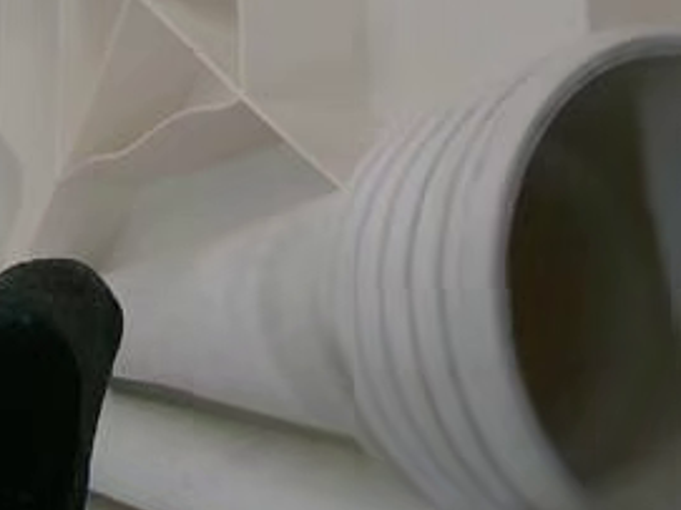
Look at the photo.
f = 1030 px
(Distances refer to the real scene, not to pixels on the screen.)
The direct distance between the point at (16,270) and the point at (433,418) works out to 42 millimetres.
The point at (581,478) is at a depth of 90 millimetres.
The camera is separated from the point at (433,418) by 85 millimetres.
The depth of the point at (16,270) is 98 millimetres.
